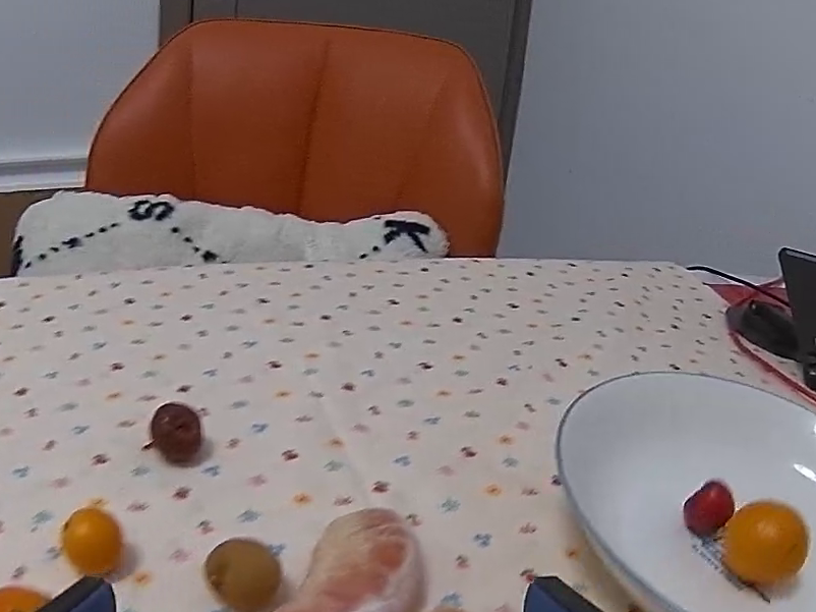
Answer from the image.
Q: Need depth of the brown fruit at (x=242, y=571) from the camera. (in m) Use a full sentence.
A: The brown fruit at (x=242, y=571) is at a depth of 0.259 m.
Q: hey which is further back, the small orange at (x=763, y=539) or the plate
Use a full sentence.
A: Measured from the camera, the farther of the small orange at (x=763, y=539) and the plate is the plate.
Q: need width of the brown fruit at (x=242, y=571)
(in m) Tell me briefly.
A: The width of the brown fruit at (x=242, y=571) is 0.027 m.
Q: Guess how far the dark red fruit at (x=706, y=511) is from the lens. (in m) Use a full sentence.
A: The dark red fruit at (x=706, y=511) sits 0.300 m from the camera.
